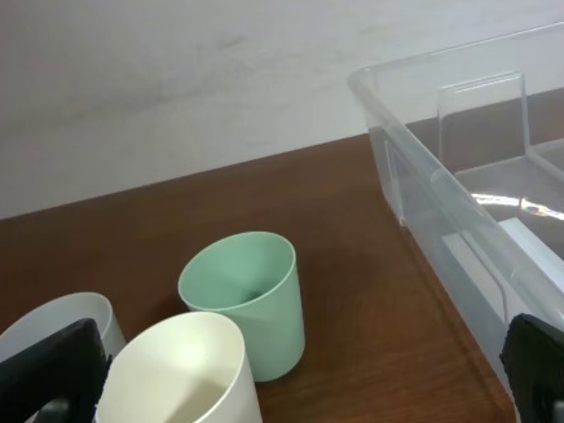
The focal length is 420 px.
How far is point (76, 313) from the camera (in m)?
0.285
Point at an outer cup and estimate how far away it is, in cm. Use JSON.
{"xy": [180, 379], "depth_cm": 25.5}
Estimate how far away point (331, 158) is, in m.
0.585
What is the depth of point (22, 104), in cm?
56.4
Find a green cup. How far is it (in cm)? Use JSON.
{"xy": [239, 280], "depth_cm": 32.1}
